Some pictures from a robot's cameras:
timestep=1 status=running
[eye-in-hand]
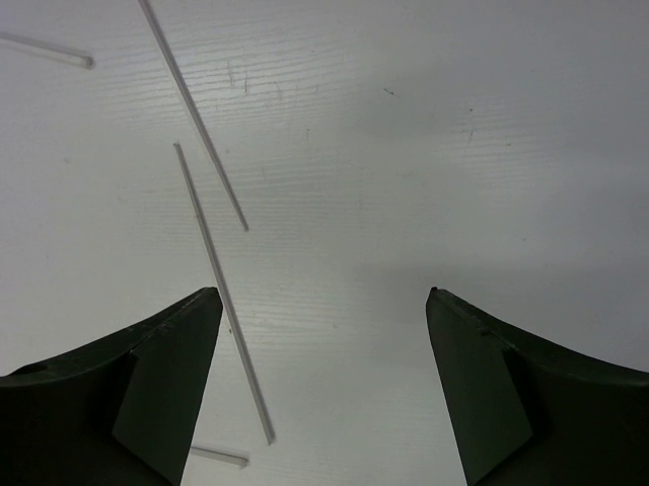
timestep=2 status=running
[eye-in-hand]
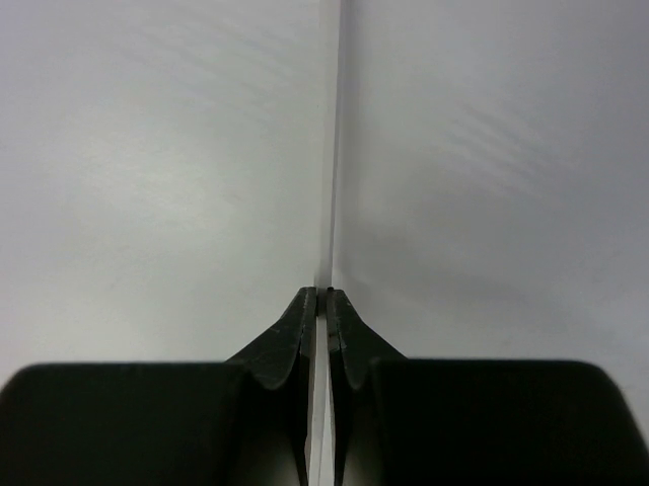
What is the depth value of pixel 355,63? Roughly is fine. around 14 cm
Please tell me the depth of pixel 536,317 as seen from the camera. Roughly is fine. around 16 cm
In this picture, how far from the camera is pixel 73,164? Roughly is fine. around 17 cm
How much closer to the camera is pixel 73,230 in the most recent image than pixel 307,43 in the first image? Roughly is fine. 5 cm
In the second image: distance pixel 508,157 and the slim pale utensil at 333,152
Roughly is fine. around 6 cm
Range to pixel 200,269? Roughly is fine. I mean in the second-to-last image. around 29 cm
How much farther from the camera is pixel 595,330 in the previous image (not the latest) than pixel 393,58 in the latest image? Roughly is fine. 10 cm
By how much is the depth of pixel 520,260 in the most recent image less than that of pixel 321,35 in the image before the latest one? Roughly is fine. 8 cm
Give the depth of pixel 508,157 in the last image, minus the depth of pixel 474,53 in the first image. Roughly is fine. -8 cm
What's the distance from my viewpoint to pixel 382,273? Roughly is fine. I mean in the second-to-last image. around 26 cm
